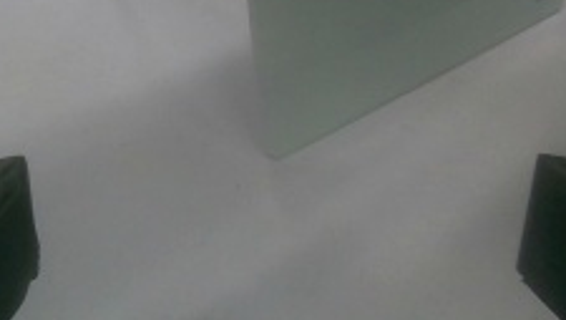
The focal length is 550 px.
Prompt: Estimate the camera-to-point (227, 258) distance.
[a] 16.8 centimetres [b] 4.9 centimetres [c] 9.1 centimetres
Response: [a]

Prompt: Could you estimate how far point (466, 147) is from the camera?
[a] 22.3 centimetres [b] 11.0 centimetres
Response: [a]

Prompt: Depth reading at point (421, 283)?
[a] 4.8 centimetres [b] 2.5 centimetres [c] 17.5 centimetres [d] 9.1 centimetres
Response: [c]

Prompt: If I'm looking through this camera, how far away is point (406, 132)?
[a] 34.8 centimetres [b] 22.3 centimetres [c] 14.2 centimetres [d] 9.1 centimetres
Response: [b]

